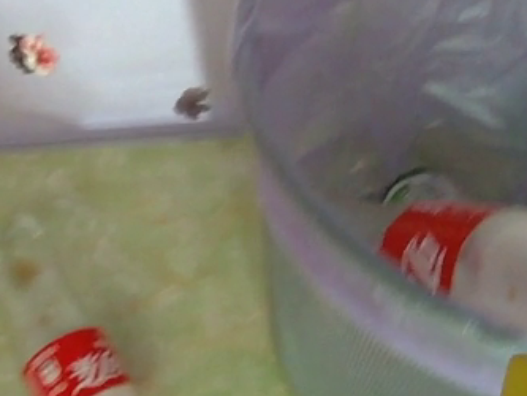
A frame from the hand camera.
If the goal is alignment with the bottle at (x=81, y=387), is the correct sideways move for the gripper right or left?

Left

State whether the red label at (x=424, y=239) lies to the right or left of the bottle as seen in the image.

Right

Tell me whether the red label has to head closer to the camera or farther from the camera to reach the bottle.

Farther

